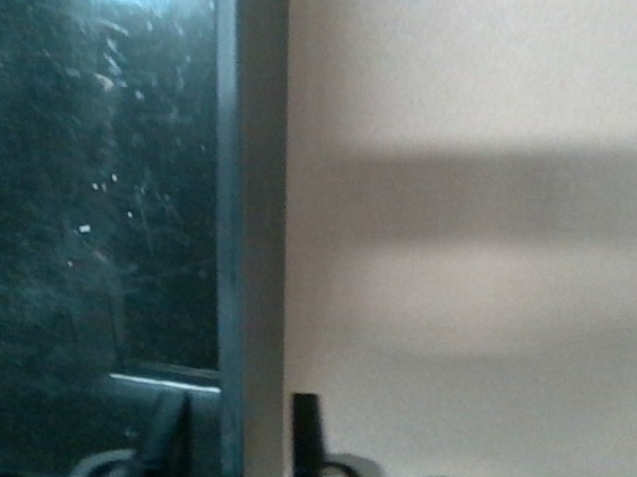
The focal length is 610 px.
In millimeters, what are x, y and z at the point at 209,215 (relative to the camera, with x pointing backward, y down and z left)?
(-210, -8, 38)

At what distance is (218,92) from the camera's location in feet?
0.329

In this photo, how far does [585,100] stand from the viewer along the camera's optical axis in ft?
0.617

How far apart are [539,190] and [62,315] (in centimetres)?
17.6

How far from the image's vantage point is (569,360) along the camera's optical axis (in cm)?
21.1

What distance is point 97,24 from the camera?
19.6 centimetres

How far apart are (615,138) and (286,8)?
4.24 inches

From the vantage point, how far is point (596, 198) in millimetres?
195

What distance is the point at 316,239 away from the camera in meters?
0.210

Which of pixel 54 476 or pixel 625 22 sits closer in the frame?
pixel 625 22

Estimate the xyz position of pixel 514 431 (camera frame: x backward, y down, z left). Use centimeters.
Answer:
(-22.0, 6.7, -6.8)

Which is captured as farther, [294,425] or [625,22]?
[625,22]

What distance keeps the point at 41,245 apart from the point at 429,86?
149 mm

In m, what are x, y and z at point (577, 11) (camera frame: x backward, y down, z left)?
(-0.181, -0.067, -0.077)

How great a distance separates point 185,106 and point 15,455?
164 mm

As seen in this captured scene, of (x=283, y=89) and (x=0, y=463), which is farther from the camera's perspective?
(x=0, y=463)

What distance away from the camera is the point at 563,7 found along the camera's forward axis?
18.2 cm

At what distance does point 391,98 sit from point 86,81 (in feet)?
0.338

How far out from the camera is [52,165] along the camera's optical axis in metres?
0.212

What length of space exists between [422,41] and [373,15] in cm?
1.7

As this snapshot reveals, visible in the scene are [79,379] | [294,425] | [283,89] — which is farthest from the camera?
[79,379]

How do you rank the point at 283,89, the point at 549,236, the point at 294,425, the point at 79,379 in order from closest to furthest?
the point at 294,425, the point at 283,89, the point at 549,236, the point at 79,379

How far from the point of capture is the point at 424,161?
0.198m
